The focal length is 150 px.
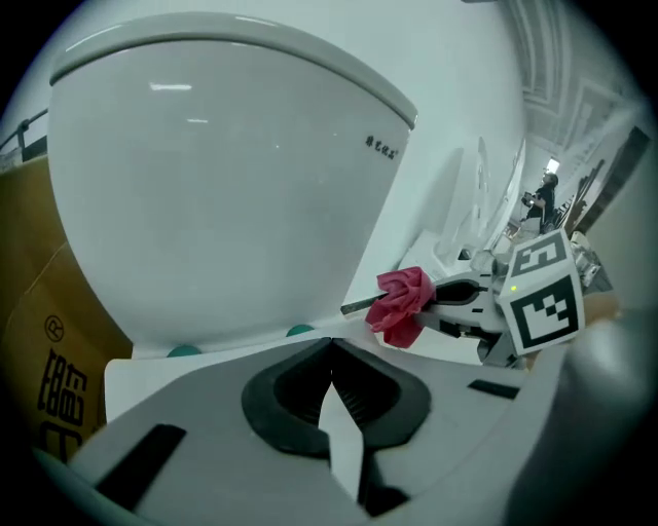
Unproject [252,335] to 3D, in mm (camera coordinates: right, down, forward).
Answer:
(-118, 112, 208)

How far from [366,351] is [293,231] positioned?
11.8 centimetres

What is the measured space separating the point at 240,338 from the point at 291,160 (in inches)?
9.35

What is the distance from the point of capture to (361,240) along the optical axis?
0.662 feet

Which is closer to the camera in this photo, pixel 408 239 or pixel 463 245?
pixel 463 245

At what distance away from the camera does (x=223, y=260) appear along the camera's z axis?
12.6cm

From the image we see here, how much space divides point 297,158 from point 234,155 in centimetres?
4.6

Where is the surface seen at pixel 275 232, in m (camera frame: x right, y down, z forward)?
(-0.051, -0.027, 0.137)

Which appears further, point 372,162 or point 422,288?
point 422,288

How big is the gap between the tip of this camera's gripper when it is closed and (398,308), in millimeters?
87

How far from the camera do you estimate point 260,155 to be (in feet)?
0.305

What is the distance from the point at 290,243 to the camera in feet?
0.500

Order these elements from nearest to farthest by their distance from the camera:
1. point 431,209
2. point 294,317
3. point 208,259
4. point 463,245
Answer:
point 208,259 → point 294,317 → point 463,245 → point 431,209

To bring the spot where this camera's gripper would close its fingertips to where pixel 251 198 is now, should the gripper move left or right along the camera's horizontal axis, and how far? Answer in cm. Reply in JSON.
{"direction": "left", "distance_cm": 6.9}

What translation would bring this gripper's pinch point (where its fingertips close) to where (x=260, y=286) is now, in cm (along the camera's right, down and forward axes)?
(-8.6, -2.6, 5.5)

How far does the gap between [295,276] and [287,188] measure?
102 mm

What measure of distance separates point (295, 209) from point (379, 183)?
0.099 m

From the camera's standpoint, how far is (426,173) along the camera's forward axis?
468mm

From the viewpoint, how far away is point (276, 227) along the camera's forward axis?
13.4 cm

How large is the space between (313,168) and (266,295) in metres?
0.146

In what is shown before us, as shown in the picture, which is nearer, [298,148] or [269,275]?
[298,148]

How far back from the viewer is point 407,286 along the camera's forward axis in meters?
0.172

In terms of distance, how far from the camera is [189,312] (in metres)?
0.134

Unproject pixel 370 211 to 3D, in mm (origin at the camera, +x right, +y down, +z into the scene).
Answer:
(48, -61, 177)

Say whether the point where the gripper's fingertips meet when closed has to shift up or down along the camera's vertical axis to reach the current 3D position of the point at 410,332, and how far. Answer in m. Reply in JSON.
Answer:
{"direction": "down", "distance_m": 0.041}

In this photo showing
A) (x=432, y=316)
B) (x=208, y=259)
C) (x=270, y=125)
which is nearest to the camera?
(x=270, y=125)

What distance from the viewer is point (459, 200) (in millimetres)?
455
